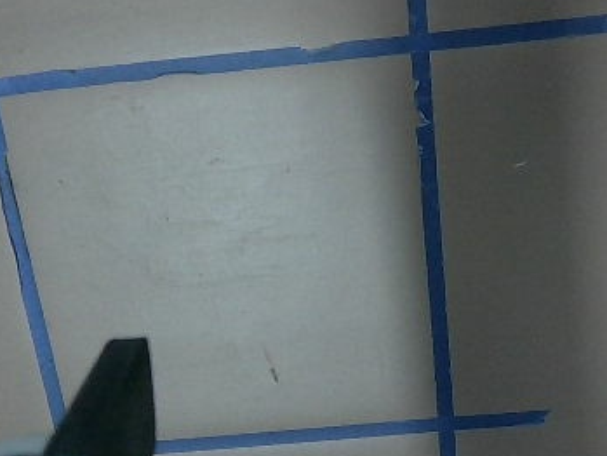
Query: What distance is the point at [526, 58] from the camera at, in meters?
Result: about 0.420 meters
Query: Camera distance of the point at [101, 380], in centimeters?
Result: about 12.9 centimeters
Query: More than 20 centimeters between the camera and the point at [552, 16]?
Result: yes
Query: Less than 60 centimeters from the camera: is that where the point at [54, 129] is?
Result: yes
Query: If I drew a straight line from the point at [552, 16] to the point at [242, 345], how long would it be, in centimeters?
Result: about 25.6 centimeters
